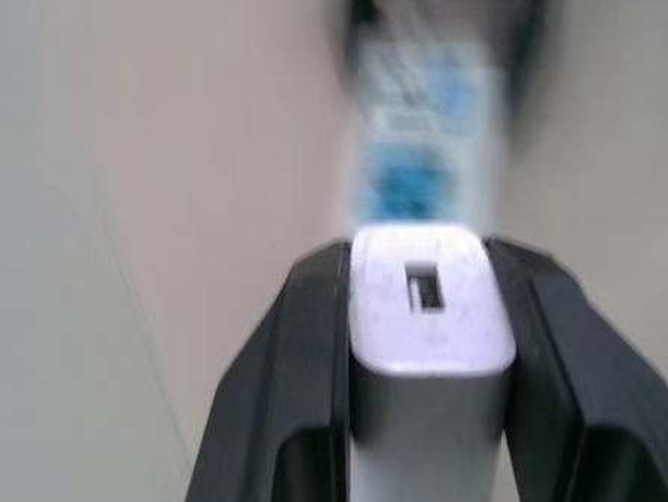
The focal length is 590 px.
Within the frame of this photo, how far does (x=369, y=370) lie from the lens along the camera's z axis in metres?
0.072

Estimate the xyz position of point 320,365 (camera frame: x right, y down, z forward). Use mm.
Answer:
(-1, 13, 66)

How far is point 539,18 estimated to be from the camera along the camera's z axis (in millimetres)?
201

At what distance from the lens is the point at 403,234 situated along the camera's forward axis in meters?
0.092

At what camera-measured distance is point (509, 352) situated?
0.241ft

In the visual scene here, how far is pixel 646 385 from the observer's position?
0.063 m

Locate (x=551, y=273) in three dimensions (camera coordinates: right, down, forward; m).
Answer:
(0.029, 0.003, 0.078)

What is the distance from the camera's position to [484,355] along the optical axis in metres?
0.073

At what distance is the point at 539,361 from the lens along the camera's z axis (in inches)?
2.66

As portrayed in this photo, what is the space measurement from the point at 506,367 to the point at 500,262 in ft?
0.058

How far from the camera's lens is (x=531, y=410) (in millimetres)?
70

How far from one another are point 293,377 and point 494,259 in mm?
38

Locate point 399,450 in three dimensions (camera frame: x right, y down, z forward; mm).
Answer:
(9, 26, 79)

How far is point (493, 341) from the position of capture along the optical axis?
74 millimetres
